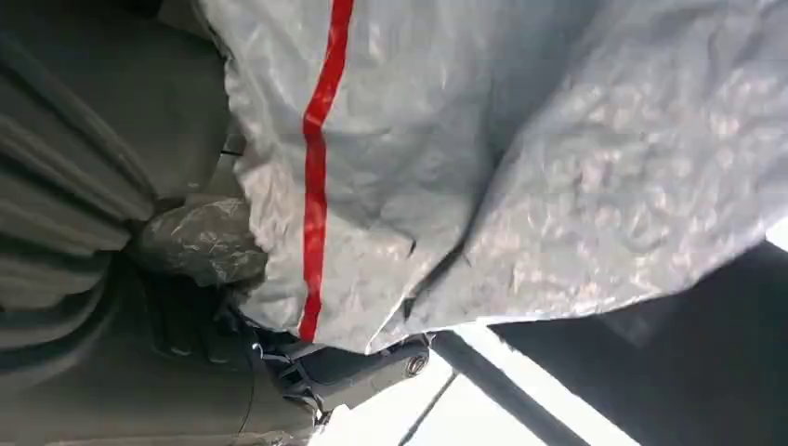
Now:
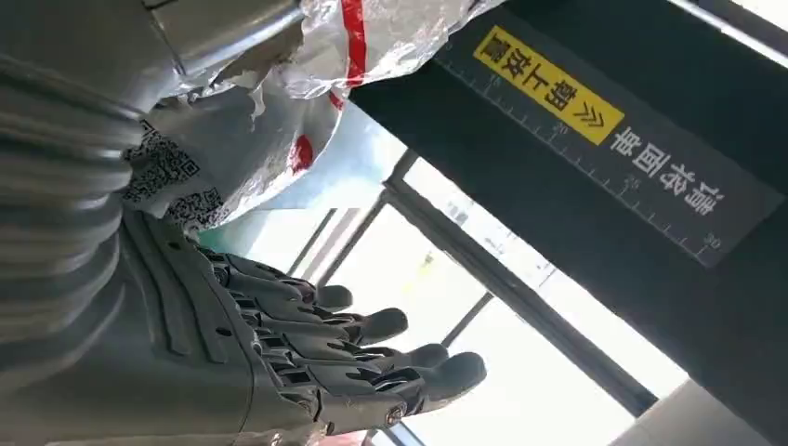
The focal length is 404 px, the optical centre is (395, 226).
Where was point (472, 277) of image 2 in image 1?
[437, 357]
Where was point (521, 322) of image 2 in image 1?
[489, 404]
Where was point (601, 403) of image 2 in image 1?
out of view
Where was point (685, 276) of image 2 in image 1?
[620, 353]
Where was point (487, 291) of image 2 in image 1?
[452, 371]
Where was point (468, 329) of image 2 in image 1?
[436, 414]
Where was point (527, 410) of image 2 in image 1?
out of view
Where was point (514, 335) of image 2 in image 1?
[483, 418]
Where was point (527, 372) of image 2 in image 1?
out of view
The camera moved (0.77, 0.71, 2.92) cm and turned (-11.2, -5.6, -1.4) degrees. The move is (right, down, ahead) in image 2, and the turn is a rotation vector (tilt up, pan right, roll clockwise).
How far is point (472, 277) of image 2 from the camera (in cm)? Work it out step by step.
In image 1: (437, 357)
Lens distortion: small
With the camera's turn undone = (437, 357) rotated by (11.2, 5.6, 1.4) degrees = (473, 277)
Parallax in x = 473 − 472 = 1 px, too small to triangulate
Estimated depth ≈ 276.3 cm
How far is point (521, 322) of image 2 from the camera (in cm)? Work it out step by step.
In image 1: (489, 404)
Lens distortion: small
With the camera's turn undone = (489, 404) rotated by (11.2, 5.6, 1.4) degrees = (521, 322)
Parallax in x = 521 − 521 = 0 px, too small to triangulate
Estimated depth ≈ 264.7 cm
